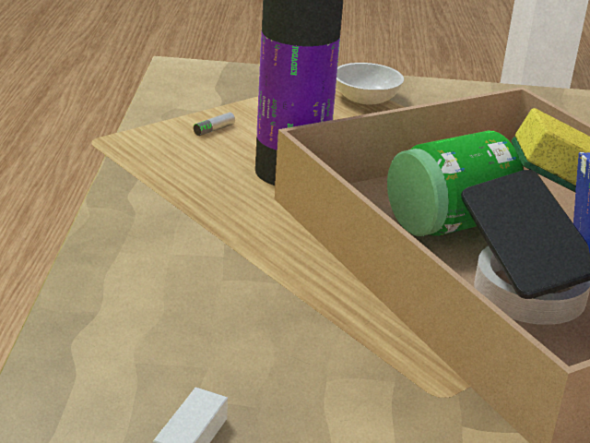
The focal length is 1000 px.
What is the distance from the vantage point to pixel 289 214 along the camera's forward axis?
0.96 meters

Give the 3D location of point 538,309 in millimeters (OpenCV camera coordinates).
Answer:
(199, 72, 814)

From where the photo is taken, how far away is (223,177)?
1016mm

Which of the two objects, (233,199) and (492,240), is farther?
(233,199)

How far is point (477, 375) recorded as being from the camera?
29.14 inches

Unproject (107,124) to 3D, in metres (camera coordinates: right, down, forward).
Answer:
(-0.549, -0.285, 2.935)

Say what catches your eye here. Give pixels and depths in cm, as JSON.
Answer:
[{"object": "bowl", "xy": [368, 80], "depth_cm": 123.9}, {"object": "phone", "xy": [529, 234], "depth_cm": 82.1}, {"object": "battery", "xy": [214, 124], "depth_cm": 110.0}]

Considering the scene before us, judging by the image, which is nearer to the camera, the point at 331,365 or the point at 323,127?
the point at 331,365

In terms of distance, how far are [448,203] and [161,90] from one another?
0.45 m

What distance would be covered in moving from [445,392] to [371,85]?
57.6 cm

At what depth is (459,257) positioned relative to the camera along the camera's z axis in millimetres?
904

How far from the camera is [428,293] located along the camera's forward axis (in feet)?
2.55

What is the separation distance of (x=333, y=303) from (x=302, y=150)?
0.15 metres

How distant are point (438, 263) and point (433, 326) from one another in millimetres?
54

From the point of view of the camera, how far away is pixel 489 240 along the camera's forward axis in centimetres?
82.7

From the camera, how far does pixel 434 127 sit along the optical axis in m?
1.04

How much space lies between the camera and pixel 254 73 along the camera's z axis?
1.27 m

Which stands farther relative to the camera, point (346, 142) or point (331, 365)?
point (346, 142)
